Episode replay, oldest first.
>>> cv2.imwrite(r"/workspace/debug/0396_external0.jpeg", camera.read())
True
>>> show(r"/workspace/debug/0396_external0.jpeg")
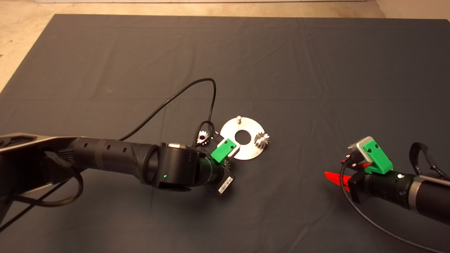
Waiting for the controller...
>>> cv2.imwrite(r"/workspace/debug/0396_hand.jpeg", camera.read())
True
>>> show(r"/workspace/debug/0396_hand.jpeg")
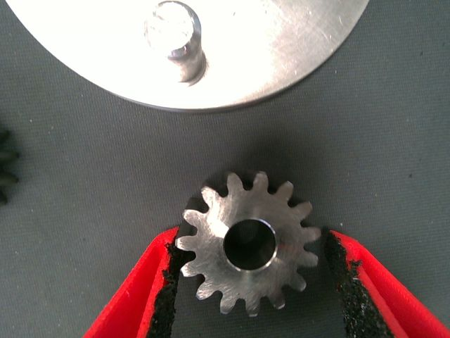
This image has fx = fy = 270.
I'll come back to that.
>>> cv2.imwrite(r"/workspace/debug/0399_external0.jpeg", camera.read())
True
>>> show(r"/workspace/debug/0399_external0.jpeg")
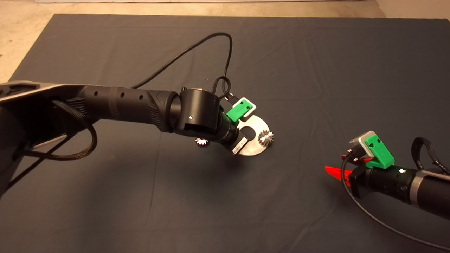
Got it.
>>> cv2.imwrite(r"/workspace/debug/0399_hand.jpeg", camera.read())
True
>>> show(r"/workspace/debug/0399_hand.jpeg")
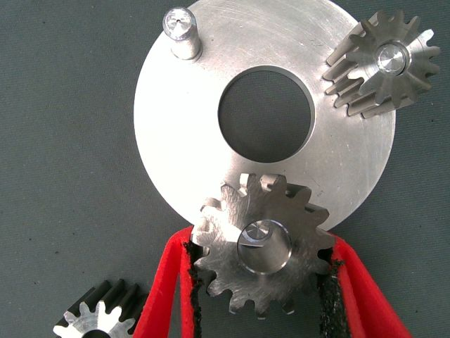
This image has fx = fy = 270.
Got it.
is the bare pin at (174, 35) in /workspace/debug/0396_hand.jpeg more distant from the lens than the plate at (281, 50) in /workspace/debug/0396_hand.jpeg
nope
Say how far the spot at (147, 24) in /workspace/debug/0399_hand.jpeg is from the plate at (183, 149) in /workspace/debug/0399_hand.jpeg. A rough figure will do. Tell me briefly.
About 7 centimeters.
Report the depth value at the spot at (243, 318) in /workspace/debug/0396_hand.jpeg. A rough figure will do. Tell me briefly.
Estimated at 11 centimeters.
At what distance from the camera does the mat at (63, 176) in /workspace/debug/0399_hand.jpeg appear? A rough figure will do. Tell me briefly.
Its depth is about 14 centimeters.
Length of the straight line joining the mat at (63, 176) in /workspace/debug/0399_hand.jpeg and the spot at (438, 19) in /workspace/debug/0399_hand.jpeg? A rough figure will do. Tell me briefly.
Roughly 22 centimeters in a straight line.
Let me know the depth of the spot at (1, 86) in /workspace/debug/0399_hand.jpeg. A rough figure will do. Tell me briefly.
The spot at (1, 86) in /workspace/debug/0399_hand.jpeg sits about 14 centimeters away.
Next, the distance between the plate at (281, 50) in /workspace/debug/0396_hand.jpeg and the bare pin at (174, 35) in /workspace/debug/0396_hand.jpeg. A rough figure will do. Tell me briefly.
I'd say 4 centimeters.
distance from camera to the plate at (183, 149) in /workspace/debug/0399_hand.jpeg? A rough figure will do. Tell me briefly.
Roughly 14 centimeters from the viewpoint.
